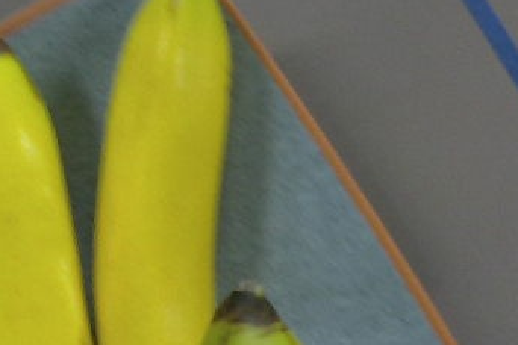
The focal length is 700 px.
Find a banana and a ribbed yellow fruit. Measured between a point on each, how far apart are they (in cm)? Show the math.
Banana: pixel (11, 206), depth ≈ 23.5 cm
Ribbed yellow fruit: pixel (162, 159), depth ≈ 23.6 cm
Gap in the image plane ≈ 5.3 cm
Depth gap = 23.6 - 23.5 = 0.1 cm
Distance = √(gap in the image plane² + depth gap²) = √(5.3² + 0.1²) = 5.3 cm
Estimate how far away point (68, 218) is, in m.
0.243
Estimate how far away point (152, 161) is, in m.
0.236
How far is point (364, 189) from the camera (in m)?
0.314
